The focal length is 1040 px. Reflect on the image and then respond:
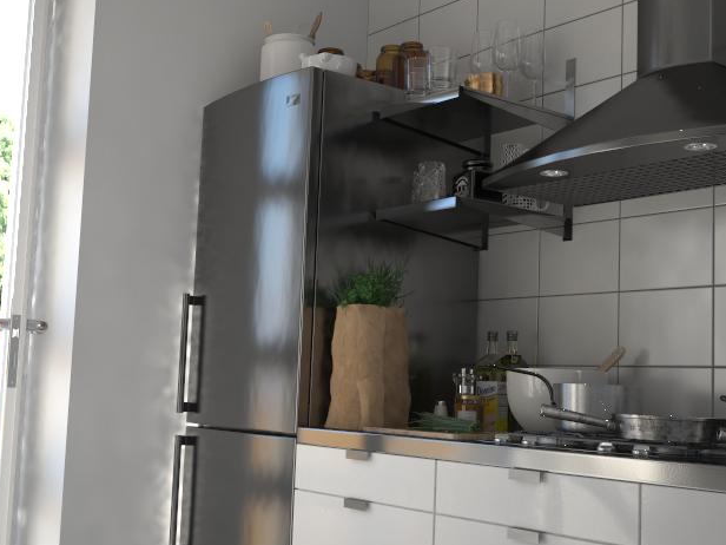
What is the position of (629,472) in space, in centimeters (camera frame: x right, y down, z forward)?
(48, 36, 192)

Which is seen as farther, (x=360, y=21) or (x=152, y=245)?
(x=360, y=21)

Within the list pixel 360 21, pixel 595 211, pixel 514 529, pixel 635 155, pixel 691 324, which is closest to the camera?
pixel 514 529

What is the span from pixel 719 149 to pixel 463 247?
102cm

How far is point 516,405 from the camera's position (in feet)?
8.69

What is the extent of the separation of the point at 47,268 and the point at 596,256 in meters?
1.61

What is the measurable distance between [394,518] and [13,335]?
106cm

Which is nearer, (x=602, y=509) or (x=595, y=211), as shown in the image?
(x=602, y=509)

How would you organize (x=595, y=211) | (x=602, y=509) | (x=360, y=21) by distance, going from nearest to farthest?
(x=602, y=509)
(x=595, y=211)
(x=360, y=21)

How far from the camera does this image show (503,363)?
288cm

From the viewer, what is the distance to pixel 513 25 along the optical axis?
2.91 meters

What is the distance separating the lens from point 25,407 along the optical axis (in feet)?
10.4

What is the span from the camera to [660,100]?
2.32 meters

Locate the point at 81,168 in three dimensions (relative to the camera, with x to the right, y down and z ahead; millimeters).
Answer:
(-822, -306, 3002)

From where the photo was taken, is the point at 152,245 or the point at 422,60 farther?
the point at 152,245

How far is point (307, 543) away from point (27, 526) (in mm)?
965

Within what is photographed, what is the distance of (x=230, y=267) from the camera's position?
2986mm

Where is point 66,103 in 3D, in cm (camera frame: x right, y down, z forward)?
(-91, -52, 314)

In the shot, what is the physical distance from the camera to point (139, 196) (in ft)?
10.2

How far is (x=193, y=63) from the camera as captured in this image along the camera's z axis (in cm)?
325

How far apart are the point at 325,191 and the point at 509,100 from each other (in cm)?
54

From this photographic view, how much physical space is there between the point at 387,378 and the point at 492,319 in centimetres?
53

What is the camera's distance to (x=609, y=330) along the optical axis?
9.14ft
